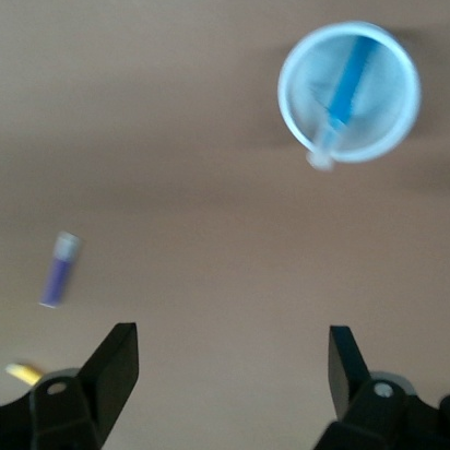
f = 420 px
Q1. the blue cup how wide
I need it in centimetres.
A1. 9.2cm

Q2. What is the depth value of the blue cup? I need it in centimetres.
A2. 31.1cm

